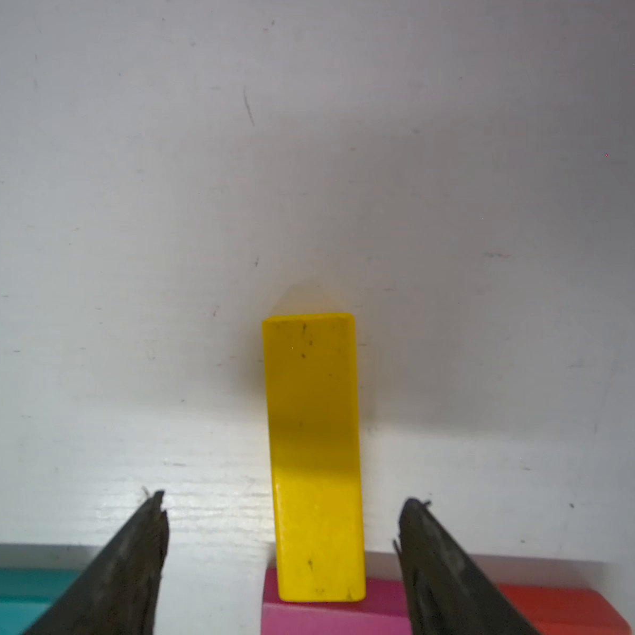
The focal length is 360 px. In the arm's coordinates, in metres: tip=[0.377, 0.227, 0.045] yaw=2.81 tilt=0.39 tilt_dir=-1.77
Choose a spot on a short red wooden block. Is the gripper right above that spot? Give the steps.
Short red wooden block: pixel (556, 611)
Going straight down, the gripper lands at: (290, 474)
Offset right in the picture: about 0.092 m
Offset up in the picture: about -0.045 m
Picture right, in the arm's axes = (cos(yaw), sin(yaw)) = (cos(2.81), sin(2.81)) = (-0.946, 0.326)
Picture up, in the arm's axes = (-sin(yaw), cos(yaw)) = (-0.326, -0.946)
Move = offset right * picture right + offset up * picture up = 0.092 * (-0.946, 0.326) + (-0.045) * (-0.326, -0.946) = (-0.072, 0.073) m
Goal = tip + move = (0.377, 0.227) + (-0.072, 0.073) = (0.305, 0.300) m
Length of the move = sqrt((-0.072)^2 + 0.073^2) = 0.103 m
Lined up (within 0.02 m)? 0.103 >= 0.02, so no
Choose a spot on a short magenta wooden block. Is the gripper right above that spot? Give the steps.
Short magenta wooden block: pixel (331, 615)
Going straight down, the gripper lands at: (290, 474)
Offset right in the picture: about 0.015 m
Offset up in the picture: about -0.047 m
Picture right, in the arm's axes = (cos(yaw), sin(yaw)) = (cos(2.81), sin(2.81)) = (-0.946, 0.326)
Picture up, in the arm's axes = (-sin(yaw), cos(yaw)) = (-0.326, -0.946)
Move = offset right * picture right + offset up * picture up = 0.015 * (-0.946, 0.326) + (-0.047) * (-0.326, -0.946) = (0.001, 0.049) m
Goal = tip + move = (0.377, 0.227) + (0.001, 0.049) = (0.378, 0.276) m
Length of the move = sqrt(0.001^2 + 0.049^2) = 0.049 m
Lined up (within 0.02 m)? 0.049 >= 0.02, so no
